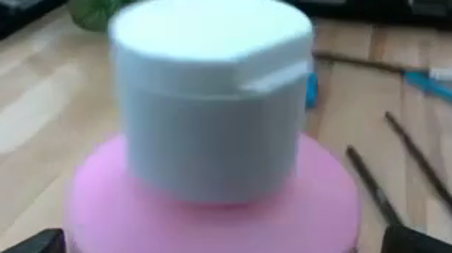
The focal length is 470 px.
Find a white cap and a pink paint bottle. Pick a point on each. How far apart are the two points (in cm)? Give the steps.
White cap: at (212, 45), depth ≈ 5.7 cm
Pink paint bottle: at (215, 210), depth ≈ 6.7 cm
Gap in the image plane ≈ 2.1 cm
Depth gap = 6.7 - 5.7 = 1.0 cm
Total distance = √(gap in the image plane² + depth gap²) = √(2.1² + 1.0²) = 2.3 cm
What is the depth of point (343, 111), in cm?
35.8
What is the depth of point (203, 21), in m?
0.06
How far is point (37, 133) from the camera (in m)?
0.34
